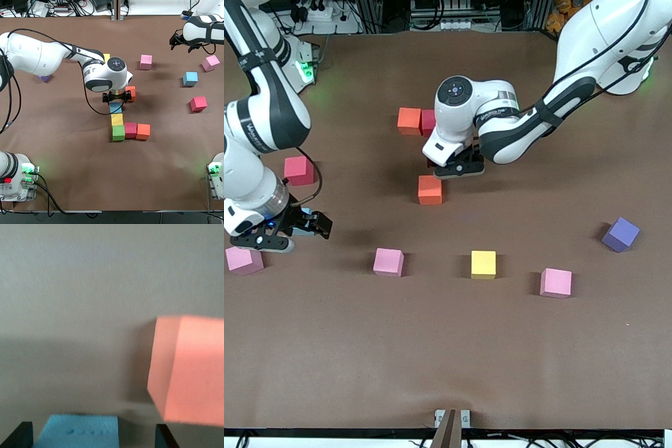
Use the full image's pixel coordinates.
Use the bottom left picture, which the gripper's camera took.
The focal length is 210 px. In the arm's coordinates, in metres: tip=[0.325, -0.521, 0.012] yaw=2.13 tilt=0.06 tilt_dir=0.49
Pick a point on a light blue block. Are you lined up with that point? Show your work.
Light blue block: pixel (75, 444)
Going straight down, the gripper lands at: (94, 434)
Gap right in the image ≈ -0.011 m
Gap up in the image ≈ 0.006 m (as if seen from straight overhead; perspective puts the point's pixel below the landing spot)
Image right, in the arm's axes = (cos(yaw), sin(yaw)) = (cos(2.13), sin(2.13)) = (-0.531, 0.848)
Image up, in the arm's axes = (-sin(yaw), cos(yaw)) = (-0.848, -0.531)
Move = gap right * image right + gap up * image up = -0.011 * (-0.531, 0.848) + 0.006 * (-0.848, -0.531) = (0.001, -0.013) m
Goal = tip + move = (0.325, -0.521) + (0.001, -0.013) = (0.326, -0.534) m
Length of the move = sqrt(0.001^2 + (-0.013)^2) = 0.013 m
Lined up (within 0.02 m)? 0.013 < 0.02, so yes
